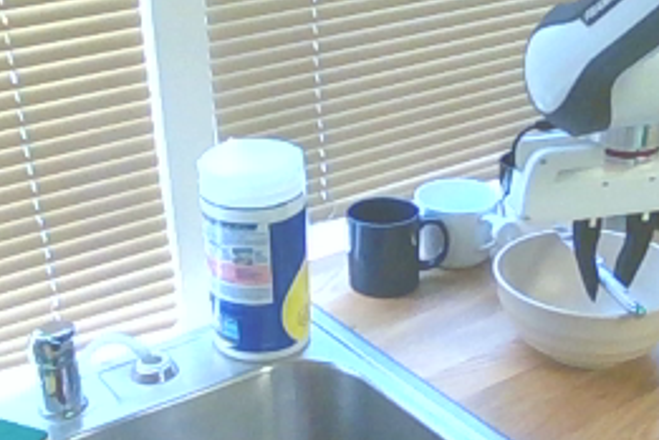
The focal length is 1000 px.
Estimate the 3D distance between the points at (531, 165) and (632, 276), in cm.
17.3
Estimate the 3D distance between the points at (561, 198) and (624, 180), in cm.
5.9
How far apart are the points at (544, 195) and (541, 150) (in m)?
0.044
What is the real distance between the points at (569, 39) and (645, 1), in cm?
8.4
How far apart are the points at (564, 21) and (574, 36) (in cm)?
1.7
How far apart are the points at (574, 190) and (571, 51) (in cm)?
21.5
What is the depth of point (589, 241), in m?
0.927
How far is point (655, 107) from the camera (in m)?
0.731
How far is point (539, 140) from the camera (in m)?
0.879
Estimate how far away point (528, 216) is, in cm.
89.7
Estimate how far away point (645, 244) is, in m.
0.936
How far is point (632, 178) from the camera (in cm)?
89.3
